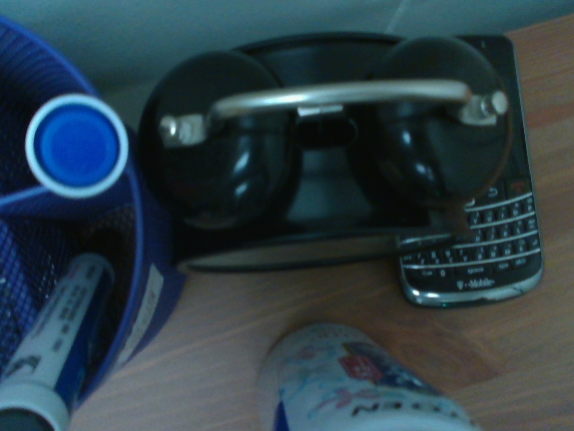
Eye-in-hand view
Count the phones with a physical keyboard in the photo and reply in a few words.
One phone
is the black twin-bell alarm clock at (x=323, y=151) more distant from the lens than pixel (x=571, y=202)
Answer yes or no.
no
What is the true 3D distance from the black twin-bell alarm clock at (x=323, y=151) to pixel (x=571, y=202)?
about 17.6 cm
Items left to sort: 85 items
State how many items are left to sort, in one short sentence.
There are 85 items left to sort.
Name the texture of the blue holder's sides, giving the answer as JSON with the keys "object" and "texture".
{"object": "blue holder", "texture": "mesh"}
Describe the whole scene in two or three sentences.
A wooden surface is seen from above, with a black twin-bell alarm clock near the top and a black keyboard phone partly behind it. A blue mesh holder with markers stands on the left. A pale printed container is partly visible at the bottom edge.
